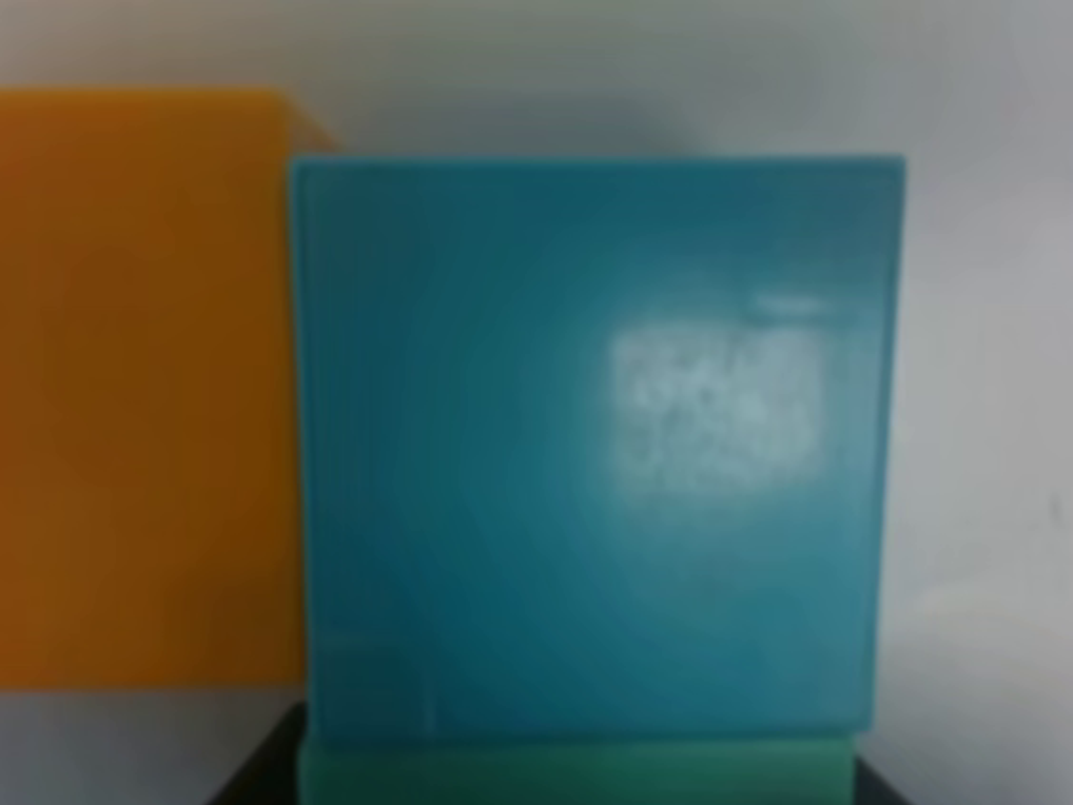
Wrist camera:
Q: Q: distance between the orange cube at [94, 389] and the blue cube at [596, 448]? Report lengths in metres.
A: About 0.036 metres, straight-line.
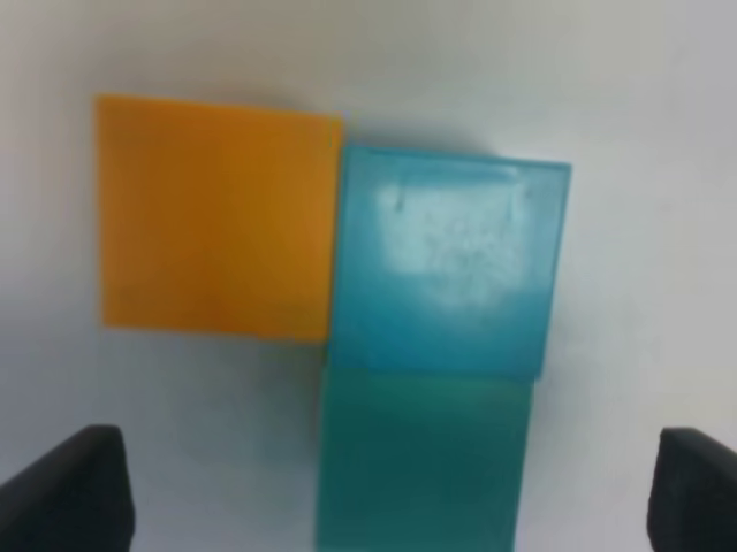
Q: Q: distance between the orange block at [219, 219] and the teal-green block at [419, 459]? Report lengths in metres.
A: About 0.058 metres, straight-line.
